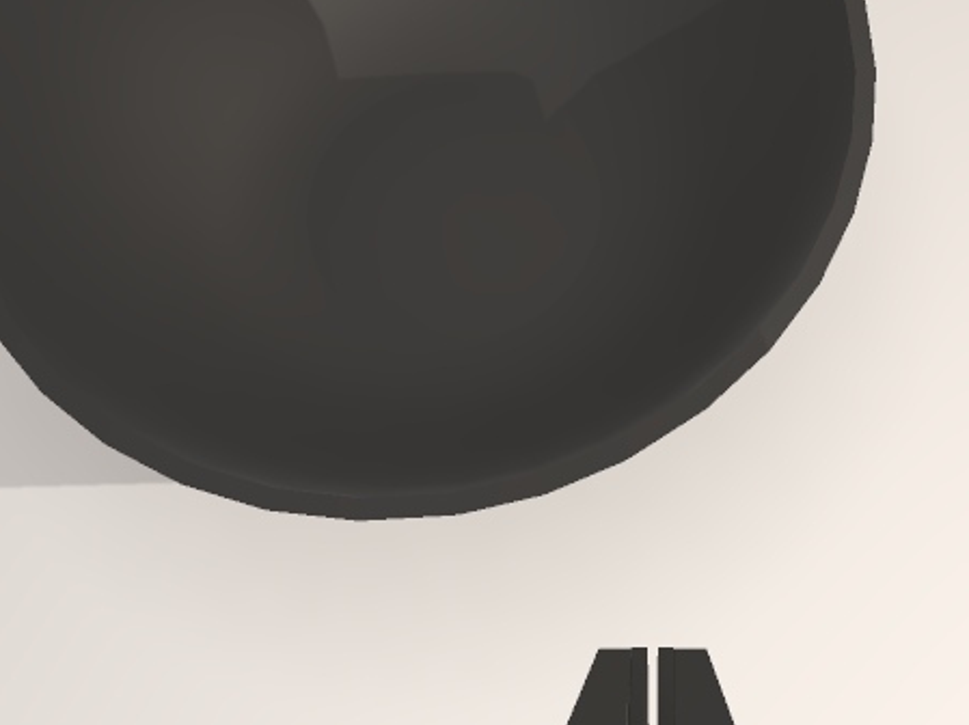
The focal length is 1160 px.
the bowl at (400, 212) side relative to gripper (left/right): left
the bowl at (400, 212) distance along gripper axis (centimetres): 10.2
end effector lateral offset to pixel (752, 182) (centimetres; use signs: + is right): +1.5
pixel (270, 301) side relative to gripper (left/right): left
